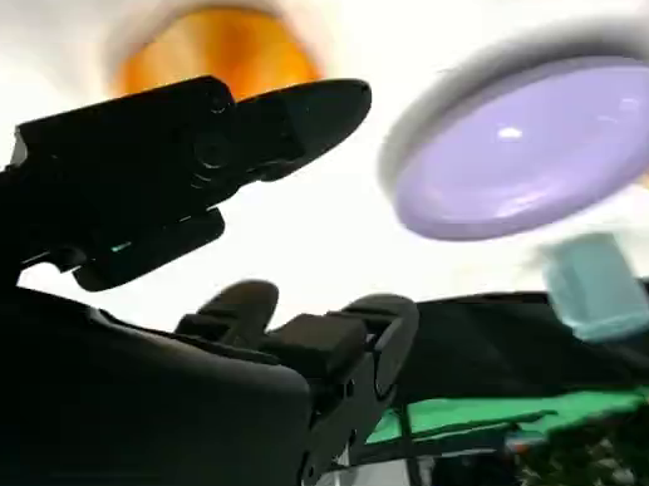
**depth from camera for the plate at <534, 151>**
36.2 centimetres

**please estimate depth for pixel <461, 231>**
41.2 centimetres

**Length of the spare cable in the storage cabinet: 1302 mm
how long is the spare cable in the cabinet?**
The spare cable is 1302 mm long.

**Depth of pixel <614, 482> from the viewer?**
380.7 centimetres

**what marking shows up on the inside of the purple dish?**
Small bright glare spots

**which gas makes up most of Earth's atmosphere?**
Nitrogen

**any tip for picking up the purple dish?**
Grip it gently by the rim and keep it level, since the glossy surface could be slippery.

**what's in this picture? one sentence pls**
A wrist-level view of black gripper fingers over a bright white surface, with a shiny oval dish, a rounded orange item and a pale blue-green block-like object around them.

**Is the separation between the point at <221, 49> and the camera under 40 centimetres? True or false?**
true

